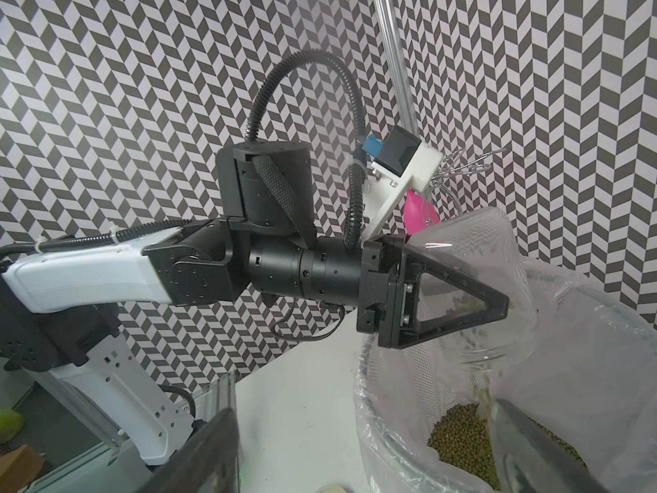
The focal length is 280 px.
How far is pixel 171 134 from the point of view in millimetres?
627

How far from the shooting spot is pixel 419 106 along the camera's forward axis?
73.8cm

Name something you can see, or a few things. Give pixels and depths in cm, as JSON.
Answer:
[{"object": "bin", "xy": [401, 469], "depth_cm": 18.0}]

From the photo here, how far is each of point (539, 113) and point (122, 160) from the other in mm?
796

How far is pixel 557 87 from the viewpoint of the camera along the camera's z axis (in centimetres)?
42.0

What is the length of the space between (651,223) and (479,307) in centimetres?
39.3

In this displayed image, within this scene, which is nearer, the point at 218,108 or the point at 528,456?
the point at 528,456

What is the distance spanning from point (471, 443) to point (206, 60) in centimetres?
80.7

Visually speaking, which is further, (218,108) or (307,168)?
(218,108)

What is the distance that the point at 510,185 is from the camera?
56.1 cm

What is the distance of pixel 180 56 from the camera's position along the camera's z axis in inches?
23.64

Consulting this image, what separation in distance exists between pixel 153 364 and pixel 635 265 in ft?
3.260

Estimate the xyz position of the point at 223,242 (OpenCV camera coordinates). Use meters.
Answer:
(-0.089, -0.002, 0.245)

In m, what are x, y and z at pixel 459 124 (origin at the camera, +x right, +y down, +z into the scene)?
(0.300, -0.257, 0.630)

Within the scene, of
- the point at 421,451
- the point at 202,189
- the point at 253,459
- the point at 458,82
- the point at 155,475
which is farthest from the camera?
the point at 202,189

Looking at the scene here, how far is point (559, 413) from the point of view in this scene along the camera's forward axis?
0.982ft

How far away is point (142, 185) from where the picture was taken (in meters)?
0.631

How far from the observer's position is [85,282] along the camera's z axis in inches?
11.31
